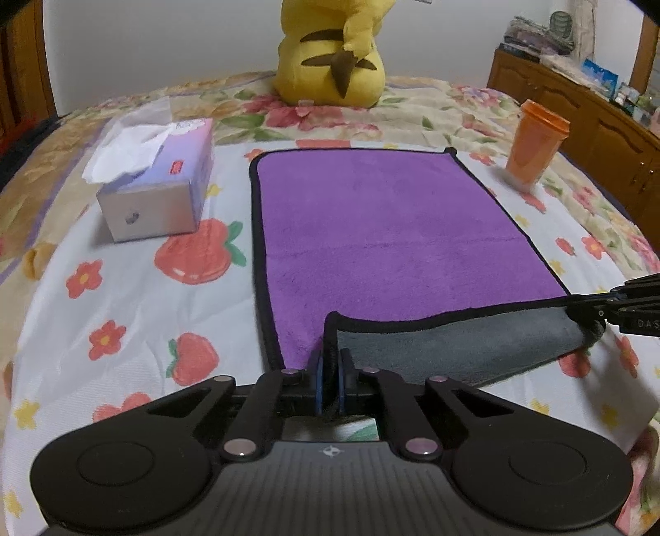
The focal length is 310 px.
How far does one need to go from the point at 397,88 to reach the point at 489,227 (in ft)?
2.19

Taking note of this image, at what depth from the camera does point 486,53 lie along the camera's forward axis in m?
1.32

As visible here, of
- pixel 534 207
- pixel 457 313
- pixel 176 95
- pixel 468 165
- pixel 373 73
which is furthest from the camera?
pixel 176 95

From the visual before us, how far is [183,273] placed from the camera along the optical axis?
0.741ft

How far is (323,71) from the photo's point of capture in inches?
19.30

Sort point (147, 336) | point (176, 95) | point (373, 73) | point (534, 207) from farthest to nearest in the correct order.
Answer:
point (176, 95), point (373, 73), point (534, 207), point (147, 336)

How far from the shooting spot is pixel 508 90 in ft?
4.42

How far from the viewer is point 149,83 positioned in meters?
1.12

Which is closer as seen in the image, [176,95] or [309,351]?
[309,351]

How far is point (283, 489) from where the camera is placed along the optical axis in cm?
4.7

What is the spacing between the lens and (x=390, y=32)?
121.5 cm

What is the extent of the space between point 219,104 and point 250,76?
199 mm

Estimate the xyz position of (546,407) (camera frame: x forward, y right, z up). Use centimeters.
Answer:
(17.8, 16.1, -9.2)

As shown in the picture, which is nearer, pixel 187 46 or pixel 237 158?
pixel 237 158

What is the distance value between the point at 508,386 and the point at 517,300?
8.9 cm

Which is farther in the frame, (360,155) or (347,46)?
(347,46)

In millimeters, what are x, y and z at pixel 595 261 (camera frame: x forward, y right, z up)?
(314, 367, 35)

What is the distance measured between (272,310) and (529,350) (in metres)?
0.19

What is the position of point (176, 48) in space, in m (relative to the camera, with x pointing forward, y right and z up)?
(1.025, -0.779, 1.177)

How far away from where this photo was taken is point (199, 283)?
0.728ft

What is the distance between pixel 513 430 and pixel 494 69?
85.34 inches

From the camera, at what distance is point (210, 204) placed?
0.942 ft

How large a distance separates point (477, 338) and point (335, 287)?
0.360 ft
